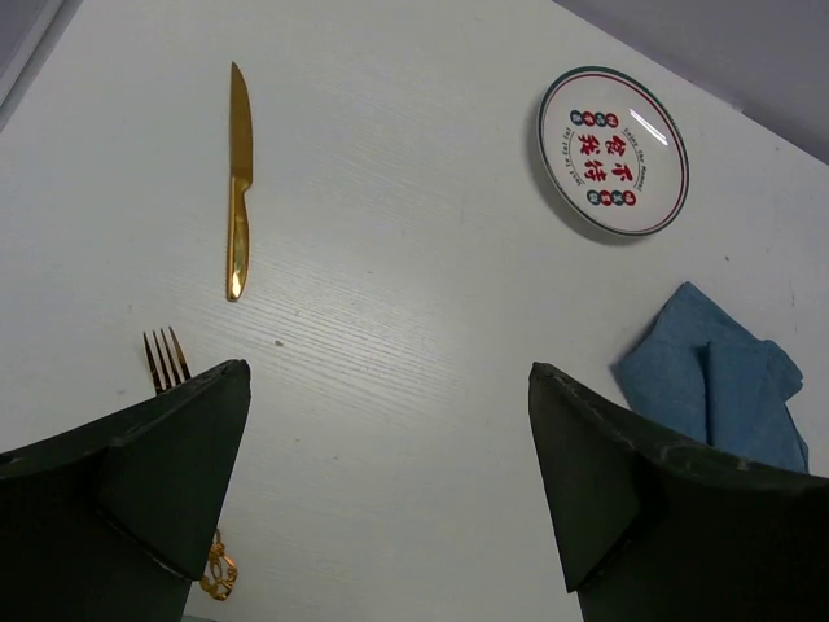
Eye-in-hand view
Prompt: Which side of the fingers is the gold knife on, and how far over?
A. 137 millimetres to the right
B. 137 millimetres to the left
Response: B

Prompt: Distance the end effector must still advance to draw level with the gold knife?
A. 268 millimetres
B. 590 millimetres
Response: A

